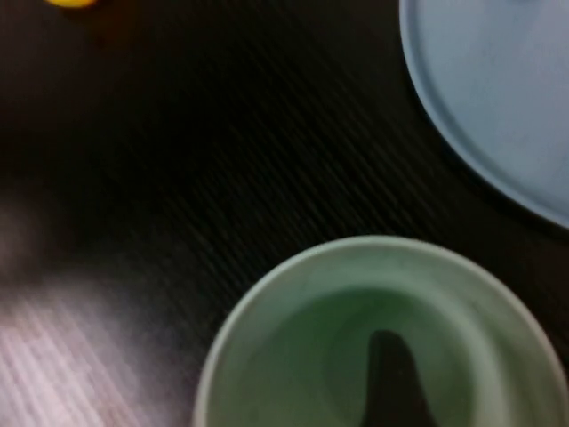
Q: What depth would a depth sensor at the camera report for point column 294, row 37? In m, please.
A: It's roughly 0.232 m from the lens.
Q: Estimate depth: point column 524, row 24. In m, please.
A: I'd estimate 0.211 m.
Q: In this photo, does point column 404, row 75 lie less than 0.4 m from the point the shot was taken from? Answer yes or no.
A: Yes.
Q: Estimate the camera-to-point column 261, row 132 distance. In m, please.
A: Approximately 0.228 m.
